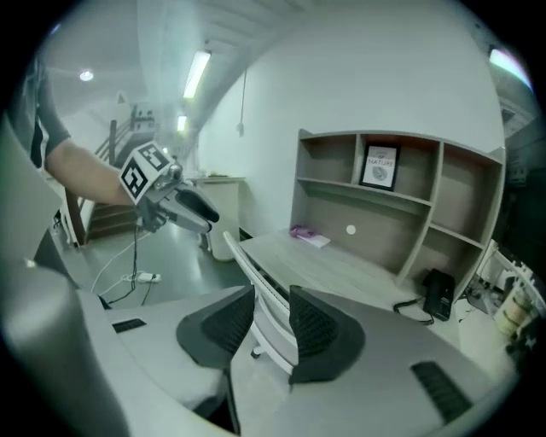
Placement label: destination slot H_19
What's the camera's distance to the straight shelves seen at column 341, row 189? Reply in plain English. 0.63 meters or so.
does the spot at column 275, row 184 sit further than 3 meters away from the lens No.
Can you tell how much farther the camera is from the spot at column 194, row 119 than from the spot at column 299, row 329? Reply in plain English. My estimate is 2.99 meters.
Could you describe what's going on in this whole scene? This is a fisheye view of an indoor room with white walls, bright ceiling lights and a desk topped by a shelving unit. On the left, a person's arm reaches in beside a gripper-like device with a black-and-white marker cube, and a staircase is visible behind. Two dark gripper fingers reach in from the bottom of the view.
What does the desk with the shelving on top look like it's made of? It looks like it's made of pale grey-brown wood or wood-effect board.
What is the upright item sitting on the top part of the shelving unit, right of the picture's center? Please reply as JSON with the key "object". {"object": "framed picture"}
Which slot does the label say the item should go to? Slot H_19
